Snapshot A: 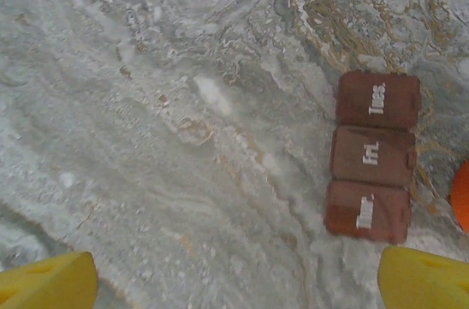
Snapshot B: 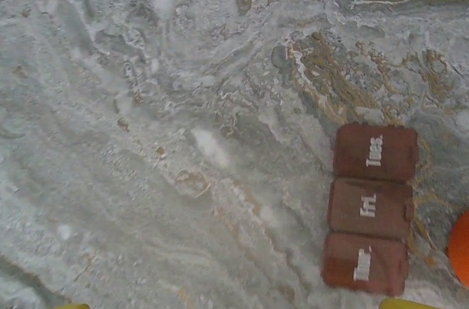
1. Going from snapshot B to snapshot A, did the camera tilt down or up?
Down.
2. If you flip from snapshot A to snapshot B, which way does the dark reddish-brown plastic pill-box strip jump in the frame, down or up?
Down.
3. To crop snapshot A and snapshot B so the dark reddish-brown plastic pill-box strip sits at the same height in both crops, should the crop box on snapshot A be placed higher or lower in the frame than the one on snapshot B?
Higher.
